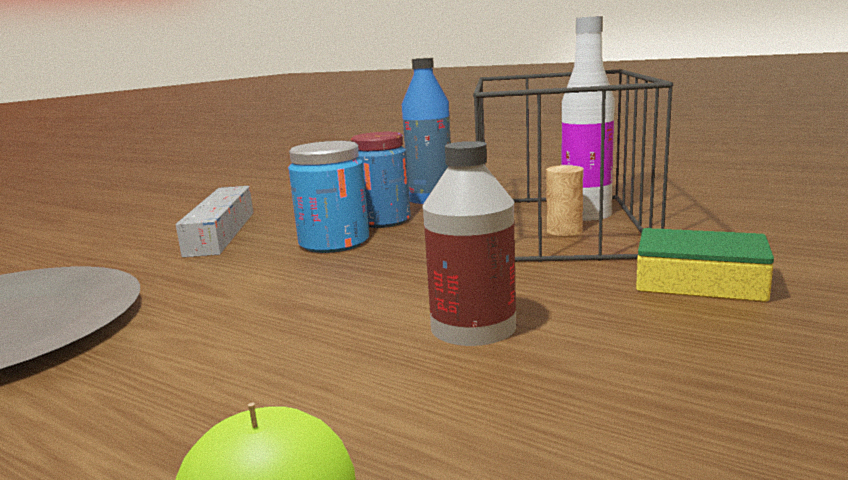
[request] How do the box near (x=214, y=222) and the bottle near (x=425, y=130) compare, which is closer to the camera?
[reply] box
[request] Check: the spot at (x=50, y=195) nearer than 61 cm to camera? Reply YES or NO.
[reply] NO.
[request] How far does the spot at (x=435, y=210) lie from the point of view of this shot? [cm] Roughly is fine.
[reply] 44
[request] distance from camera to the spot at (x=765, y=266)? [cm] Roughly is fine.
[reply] 49
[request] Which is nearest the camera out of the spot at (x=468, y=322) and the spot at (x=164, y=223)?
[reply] spot at (x=468, y=322)
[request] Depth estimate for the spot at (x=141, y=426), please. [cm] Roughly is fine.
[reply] 39
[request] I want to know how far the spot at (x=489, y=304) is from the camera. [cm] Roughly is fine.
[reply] 45
